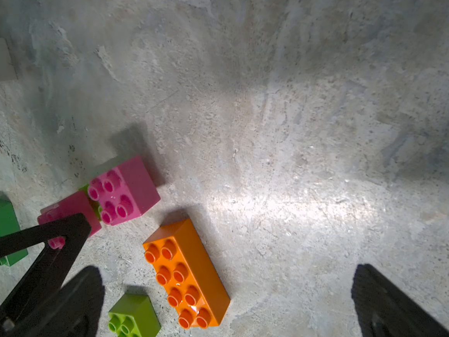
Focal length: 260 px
With x increasing rightward, is the step dx from the pink brick at (125, 193) to the image centre positive? Answer in JSON.

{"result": "yes"}

To slide the pink brick at (125, 193) toward the centre of the photo, which side of it should I push, right or left? Answer in JSON.

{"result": "left"}

